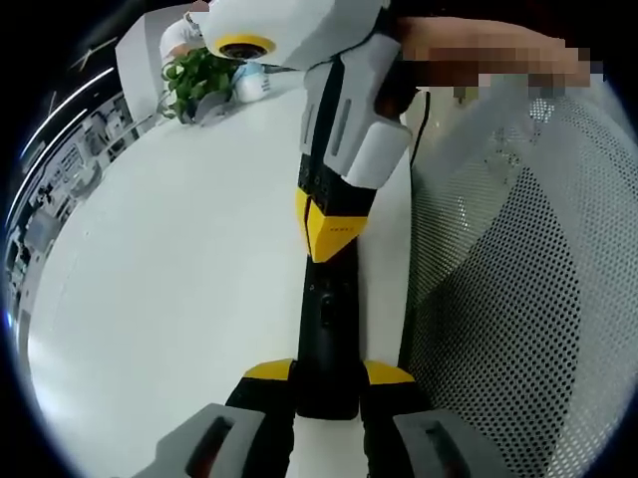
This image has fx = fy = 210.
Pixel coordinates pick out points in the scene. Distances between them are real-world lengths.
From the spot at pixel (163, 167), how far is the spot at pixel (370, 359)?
around 47.1 cm
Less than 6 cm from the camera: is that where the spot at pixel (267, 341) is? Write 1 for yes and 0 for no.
0
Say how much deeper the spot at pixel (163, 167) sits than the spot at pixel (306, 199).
around 17.2 cm
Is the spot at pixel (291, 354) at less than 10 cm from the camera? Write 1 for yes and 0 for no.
0
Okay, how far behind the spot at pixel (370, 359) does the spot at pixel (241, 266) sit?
around 5.0 cm
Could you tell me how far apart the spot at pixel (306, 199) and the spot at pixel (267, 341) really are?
around 10.1 cm
